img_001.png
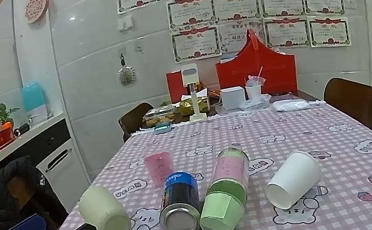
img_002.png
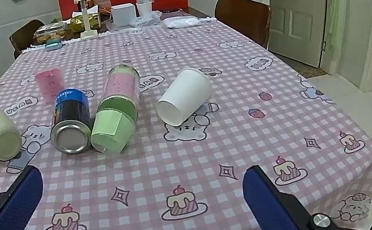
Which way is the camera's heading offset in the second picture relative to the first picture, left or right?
right

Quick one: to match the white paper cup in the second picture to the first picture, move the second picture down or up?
down

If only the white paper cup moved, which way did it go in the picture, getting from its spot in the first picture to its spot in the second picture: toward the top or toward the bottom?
toward the top

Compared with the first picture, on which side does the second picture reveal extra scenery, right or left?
right

